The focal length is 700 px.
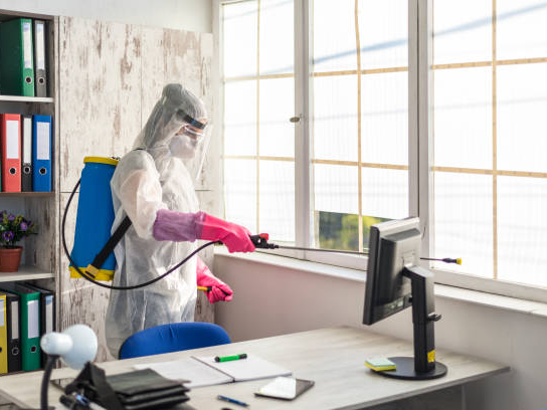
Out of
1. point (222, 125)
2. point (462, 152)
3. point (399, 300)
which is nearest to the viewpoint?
point (399, 300)

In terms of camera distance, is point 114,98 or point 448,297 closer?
point 448,297

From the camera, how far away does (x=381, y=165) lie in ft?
10.1

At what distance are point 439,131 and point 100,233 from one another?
141cm

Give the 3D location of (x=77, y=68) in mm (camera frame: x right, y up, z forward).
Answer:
(-928, 647, 3337)

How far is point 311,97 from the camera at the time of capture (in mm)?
3450

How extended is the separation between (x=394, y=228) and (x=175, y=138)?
1007 mm

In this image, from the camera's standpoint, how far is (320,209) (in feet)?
11.3

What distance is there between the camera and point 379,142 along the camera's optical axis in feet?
10.2

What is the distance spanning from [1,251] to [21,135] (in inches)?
21.6

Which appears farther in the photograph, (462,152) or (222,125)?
(222,125)

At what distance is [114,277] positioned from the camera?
9.12 ft

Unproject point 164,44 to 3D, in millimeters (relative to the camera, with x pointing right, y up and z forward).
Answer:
(-564, 830, 3636)

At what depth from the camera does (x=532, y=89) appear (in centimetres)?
249

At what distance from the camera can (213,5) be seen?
4.03 metres

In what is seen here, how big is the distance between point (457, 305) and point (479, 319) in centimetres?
10

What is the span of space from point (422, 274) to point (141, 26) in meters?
2.06

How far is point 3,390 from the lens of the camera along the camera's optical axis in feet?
6.83

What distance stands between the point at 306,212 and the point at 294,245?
188 mm

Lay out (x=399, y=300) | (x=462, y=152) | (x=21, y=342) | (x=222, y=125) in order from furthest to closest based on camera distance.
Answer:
(x=222, y=125)
(x=21, y=342)
(x=462, y=152)
(x=399, y=300)

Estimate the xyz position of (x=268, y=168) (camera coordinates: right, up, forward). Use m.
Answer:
(-0.02, 0.19, 3.71)

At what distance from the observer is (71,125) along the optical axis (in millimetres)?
3324

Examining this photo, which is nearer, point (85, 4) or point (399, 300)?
point (399, 300)
